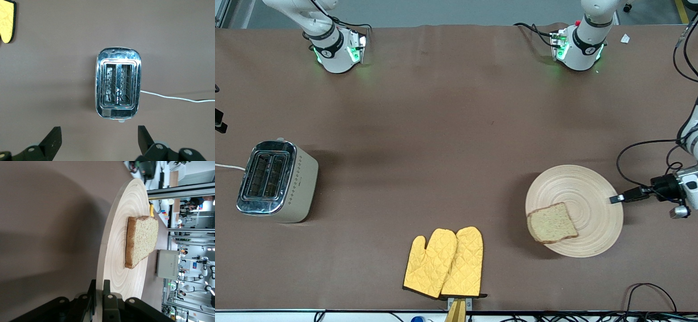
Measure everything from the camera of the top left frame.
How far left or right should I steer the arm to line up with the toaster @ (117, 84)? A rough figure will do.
5 cm right
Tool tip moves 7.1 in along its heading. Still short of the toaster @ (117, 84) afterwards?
yes
